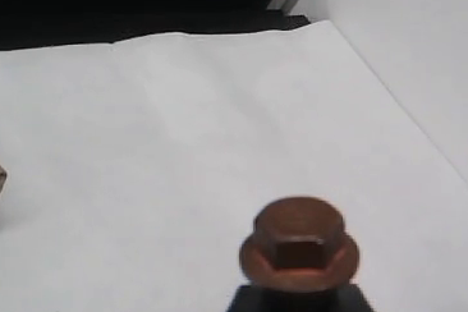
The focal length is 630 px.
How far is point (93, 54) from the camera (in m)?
0.587
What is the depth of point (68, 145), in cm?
50.2
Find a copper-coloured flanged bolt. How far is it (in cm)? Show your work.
Location: (301, 249)
Endpoints: (243, 244), (354, 244)
Size in the image = 354 - 243 = 111 px
Real size ≈ 1.9 cm
Depth = focal length × real size / size in the image = 630 × 1.9 / 111 = 10.8 cm
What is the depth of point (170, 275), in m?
0.474
